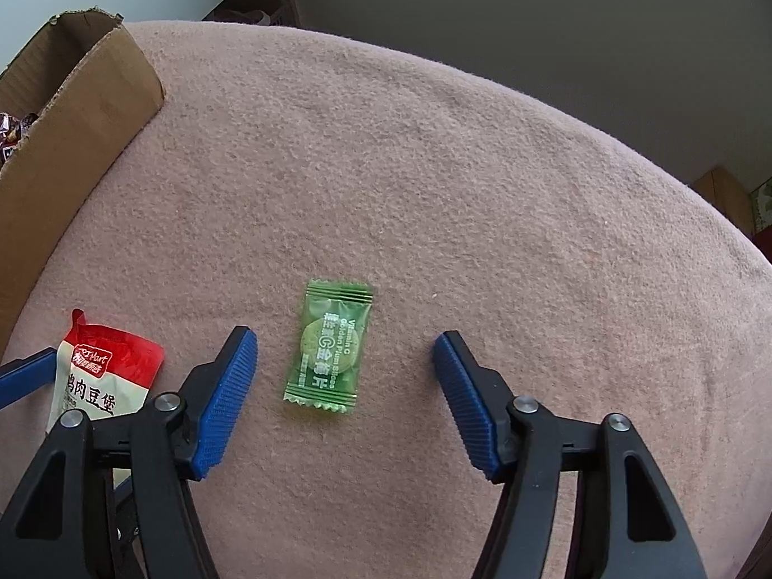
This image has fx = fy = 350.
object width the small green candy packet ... 0.02 m
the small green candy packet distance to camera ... 0.11 m
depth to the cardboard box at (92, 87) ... 0.12 m
